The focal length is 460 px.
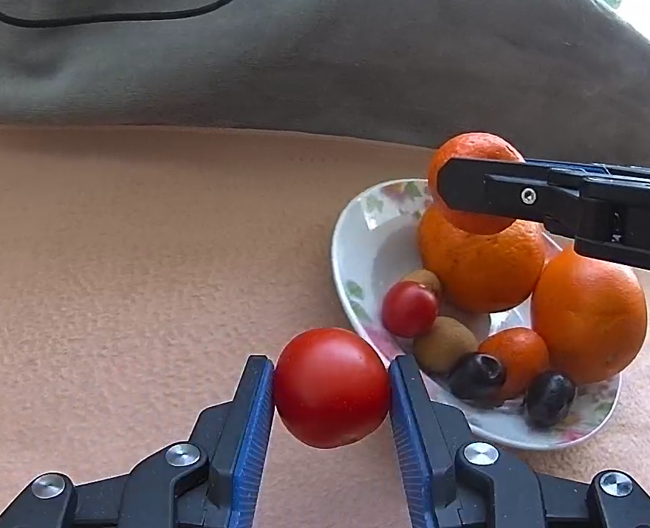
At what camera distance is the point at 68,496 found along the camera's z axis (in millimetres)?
63

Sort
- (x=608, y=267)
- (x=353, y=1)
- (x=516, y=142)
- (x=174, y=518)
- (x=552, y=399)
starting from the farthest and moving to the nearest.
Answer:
(x=516, y=142) > (x=353, y=1) > (x=608, y=267) > (x=552, y=399) > (x=174, y=518)

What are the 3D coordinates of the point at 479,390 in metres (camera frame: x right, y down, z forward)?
(0.064, 0.053, 0.177)

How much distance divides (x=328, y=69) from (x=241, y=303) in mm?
148

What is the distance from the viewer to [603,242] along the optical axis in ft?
0.30

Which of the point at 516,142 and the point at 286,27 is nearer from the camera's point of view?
the point at 286,27

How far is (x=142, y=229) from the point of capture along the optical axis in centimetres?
21.6

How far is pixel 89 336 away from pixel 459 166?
0.523 ft

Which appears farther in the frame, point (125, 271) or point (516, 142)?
point (516, 142)

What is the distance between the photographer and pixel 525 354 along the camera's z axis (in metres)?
0.19

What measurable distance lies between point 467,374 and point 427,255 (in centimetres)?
7.3

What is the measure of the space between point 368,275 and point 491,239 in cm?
6.3

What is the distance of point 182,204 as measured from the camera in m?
0.24

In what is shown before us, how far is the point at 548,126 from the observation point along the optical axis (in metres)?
0.35

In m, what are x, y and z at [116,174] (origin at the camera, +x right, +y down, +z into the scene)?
(-0.118, -0.050, 0.234)

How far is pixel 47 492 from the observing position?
63 mm

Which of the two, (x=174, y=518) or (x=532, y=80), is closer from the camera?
(x=174, y=518)

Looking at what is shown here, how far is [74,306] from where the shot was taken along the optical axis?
175 millimetres

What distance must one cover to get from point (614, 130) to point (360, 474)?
0.41 m

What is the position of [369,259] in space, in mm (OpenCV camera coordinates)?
(23, -2, 229)

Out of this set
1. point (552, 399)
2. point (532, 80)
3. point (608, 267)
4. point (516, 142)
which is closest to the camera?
point (552, 399)

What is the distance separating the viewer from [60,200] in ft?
0.69

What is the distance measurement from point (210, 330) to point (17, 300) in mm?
89
